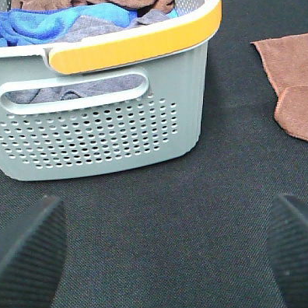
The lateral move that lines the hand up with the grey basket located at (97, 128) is 6.1 cm left.
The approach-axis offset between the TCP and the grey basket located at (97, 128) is 23.4 cm.
